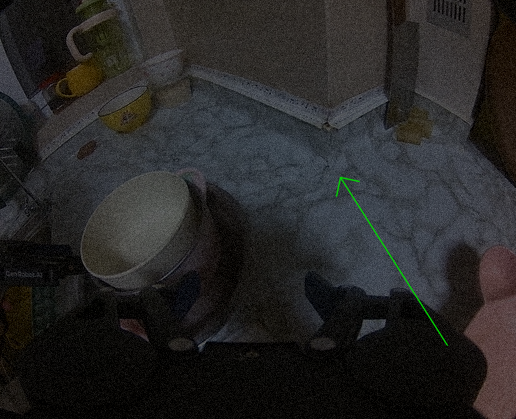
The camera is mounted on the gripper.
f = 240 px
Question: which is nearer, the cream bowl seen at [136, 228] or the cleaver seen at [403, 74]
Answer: The cream bowl.

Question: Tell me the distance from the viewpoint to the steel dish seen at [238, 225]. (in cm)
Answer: About 20.7 cm.

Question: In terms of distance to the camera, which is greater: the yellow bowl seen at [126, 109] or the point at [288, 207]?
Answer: The yellow bowl seen at [126, 109].

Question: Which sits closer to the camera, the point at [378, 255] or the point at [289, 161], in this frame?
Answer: The point at [378, 255].

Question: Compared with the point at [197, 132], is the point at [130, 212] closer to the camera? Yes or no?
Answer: Yes.

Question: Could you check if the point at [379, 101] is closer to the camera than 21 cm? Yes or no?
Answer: No.

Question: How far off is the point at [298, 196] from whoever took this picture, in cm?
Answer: About 28.7 cm.

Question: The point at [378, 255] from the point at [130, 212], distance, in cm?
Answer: About 25.9 cm.

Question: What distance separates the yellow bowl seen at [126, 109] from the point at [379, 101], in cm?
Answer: About 47.0 cm.

